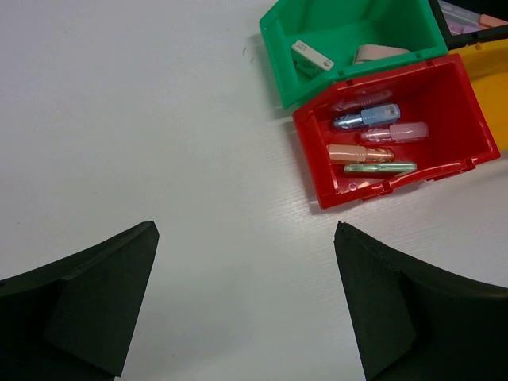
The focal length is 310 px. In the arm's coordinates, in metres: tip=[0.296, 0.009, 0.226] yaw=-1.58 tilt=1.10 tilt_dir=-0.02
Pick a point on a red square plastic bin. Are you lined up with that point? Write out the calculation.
Red square plastic bin: at (431, 90)
Spot straight below the gripper: (249, 250)
Offset right in the picture ~ 0.215 m
Offset up in the picture ~ 0.179 m
Picture right, in the arm's axes = (cos(yaw), sin(yaw)) = (cos(-1.58), sin(-1.58)) = (-0.009, -1.000)
Picture up, in the arm's axes = (-sin(yaw), cos(yaw)) = (1.000, -0.009)
Move = offset right * picture right + offset up * picture up = 0.215 * (-0.009, -1.000) + 0.179 * (1.000, -0.009) = (0.177, -0.217) m
New position = tip + move = (0.296, 0.009) + (0.177, -0.217) = (0.473, -0.208) m
Distance to move = sqrt(0.177**2 + (-0.217)**2) = 0.280 m
Lined up (within 0.02 m)? 0.280 >= 0.02, so no
